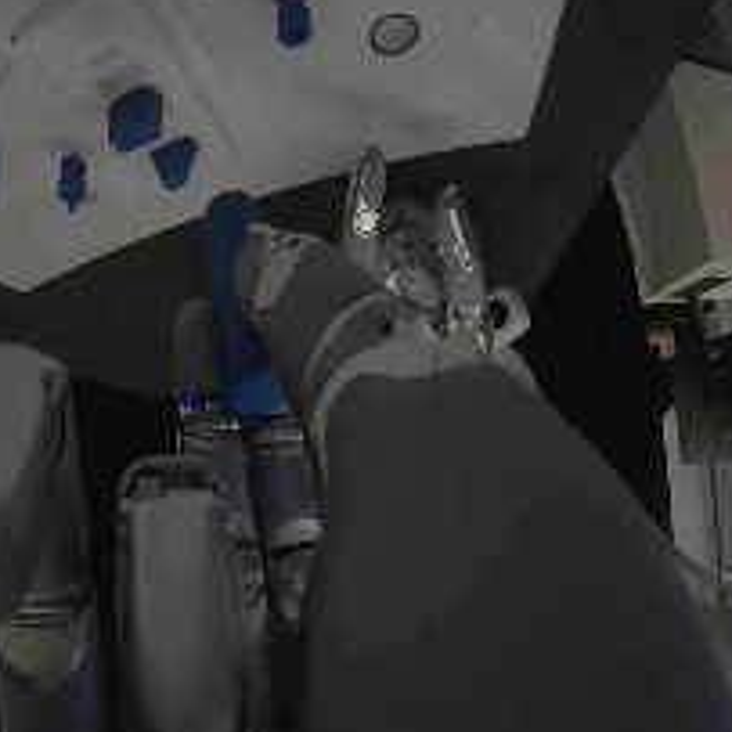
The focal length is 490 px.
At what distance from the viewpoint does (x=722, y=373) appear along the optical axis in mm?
1312

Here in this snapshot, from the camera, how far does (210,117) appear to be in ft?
0.745

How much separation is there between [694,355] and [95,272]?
5.646 ft

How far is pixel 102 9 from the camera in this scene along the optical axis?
0.156 meters

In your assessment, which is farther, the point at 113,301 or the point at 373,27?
the point at 113,301

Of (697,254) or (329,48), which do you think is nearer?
(329,48)

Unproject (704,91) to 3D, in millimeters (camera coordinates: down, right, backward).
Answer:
(-715, 1017, -1211)

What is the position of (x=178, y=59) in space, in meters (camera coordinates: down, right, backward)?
(-0.109, -0.080, -0.190)

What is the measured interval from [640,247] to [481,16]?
1481 millimetres

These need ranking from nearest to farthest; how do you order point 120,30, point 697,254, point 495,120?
1. point 120,30
2. point 495,120
3. point 697,254

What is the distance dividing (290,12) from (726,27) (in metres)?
1.169

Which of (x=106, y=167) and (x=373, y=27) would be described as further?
(x=106, y=167)

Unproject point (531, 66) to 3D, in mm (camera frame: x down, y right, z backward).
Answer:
(-130, 86, -235)

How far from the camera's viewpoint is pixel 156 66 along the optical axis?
18.8 centimetres

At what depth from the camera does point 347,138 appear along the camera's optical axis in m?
0.270

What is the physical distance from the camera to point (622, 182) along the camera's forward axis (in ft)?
4.786

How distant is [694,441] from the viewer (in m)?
1.392

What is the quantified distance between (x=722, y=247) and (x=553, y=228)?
108.9 cm

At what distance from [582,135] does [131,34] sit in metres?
0.270

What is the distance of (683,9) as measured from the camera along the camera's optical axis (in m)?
0.198

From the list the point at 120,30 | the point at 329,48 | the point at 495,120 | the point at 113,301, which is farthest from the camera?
the point at 113,301

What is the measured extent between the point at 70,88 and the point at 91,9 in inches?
1.51

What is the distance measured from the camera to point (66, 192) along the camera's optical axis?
209mm
